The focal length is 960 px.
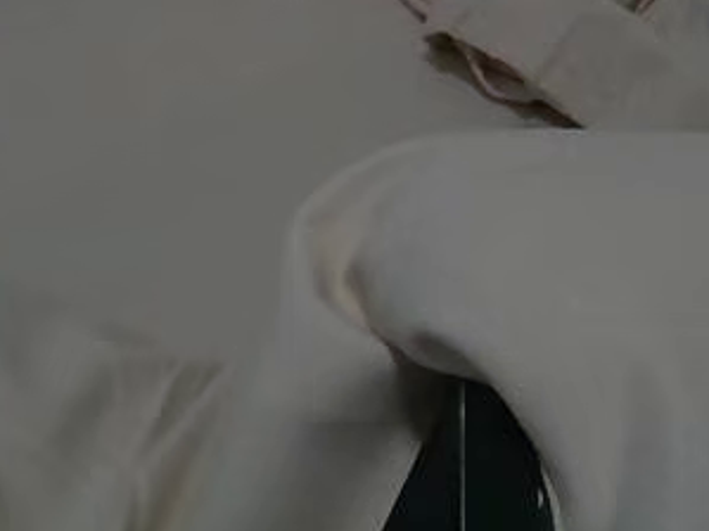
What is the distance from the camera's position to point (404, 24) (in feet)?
2.75

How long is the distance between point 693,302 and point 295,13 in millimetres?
817

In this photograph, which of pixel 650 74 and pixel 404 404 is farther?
pixel 650 74

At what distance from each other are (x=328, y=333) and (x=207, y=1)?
846 millimetres

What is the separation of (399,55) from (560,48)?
16.5 centimetres

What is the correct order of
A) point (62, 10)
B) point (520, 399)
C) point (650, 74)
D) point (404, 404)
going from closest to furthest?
point (520, 399), point (404, 404), point (650, 74), point (62, 10)

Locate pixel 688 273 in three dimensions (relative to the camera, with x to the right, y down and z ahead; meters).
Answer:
(0.035, 0.001, 0.097)

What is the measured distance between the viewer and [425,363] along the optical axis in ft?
0.33

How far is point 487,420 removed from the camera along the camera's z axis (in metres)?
0.09

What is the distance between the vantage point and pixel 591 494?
77mm

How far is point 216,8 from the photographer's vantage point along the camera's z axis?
0.90 m

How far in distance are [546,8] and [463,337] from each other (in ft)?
2.13

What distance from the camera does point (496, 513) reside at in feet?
0.25

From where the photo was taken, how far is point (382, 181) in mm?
136

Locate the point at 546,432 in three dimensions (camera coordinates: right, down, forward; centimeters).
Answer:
(1.6, 1.4, 8.2)

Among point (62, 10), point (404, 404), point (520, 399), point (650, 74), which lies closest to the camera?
point (520, 399)

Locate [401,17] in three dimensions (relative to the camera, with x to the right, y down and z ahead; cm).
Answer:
(4.3, -22.0, 84.5)

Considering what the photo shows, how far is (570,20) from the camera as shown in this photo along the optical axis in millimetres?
683

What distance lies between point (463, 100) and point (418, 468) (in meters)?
0.68

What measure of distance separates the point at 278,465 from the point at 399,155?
5.3 centimetres

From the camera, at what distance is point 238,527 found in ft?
0.37

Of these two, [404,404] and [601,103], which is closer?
[404,404]

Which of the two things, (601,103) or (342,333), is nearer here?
(342,333)
